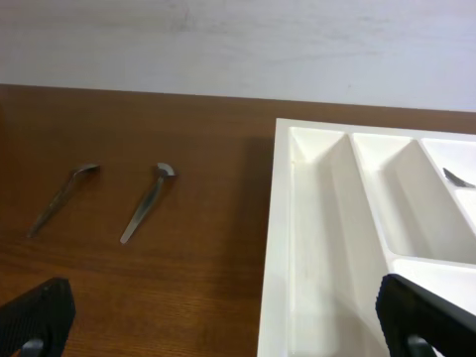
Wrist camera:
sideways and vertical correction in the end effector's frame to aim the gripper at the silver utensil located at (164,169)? 83 millimetres left, then 99 millimetres down
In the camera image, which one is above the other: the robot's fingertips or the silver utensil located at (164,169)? the silver utensil located at (164,169)
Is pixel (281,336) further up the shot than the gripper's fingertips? no
